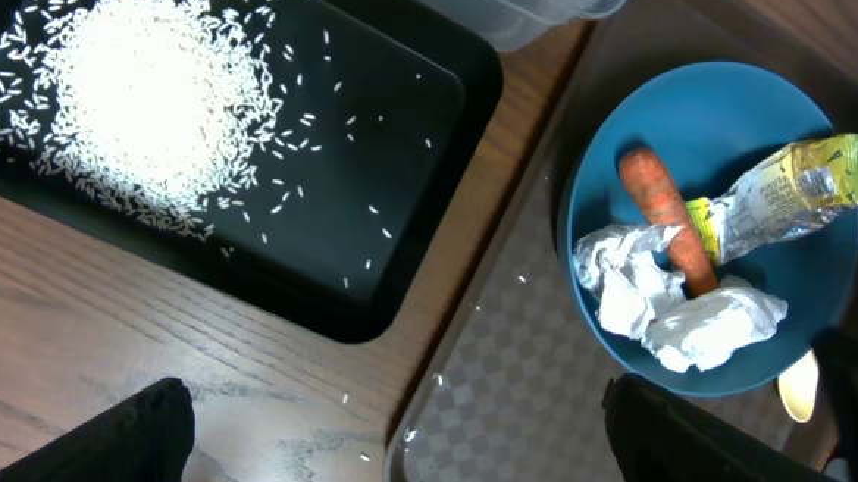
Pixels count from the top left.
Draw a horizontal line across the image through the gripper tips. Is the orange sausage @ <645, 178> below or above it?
above
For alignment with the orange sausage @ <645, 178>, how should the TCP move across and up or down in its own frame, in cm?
right: 15.8 centimetres, down: 2.9 centimetres
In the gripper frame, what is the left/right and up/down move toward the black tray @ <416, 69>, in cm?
right: 1.4 centimetres, up: 3.2 centimetres
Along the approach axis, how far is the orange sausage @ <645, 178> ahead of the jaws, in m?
0.214 metres
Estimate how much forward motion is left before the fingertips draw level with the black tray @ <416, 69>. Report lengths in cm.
24.5 centimetres
